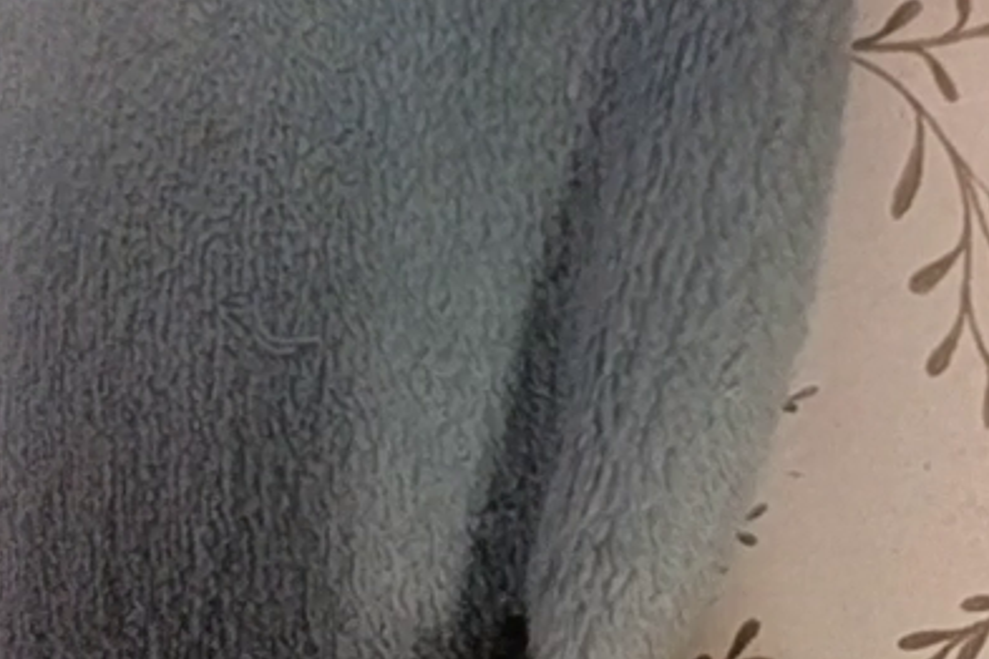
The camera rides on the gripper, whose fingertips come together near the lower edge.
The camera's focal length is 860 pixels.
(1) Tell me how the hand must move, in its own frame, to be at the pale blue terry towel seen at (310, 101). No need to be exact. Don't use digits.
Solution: Left thirty-four millimetres, then up fifty-five millimetres, then forward thirty-eight millimetres.
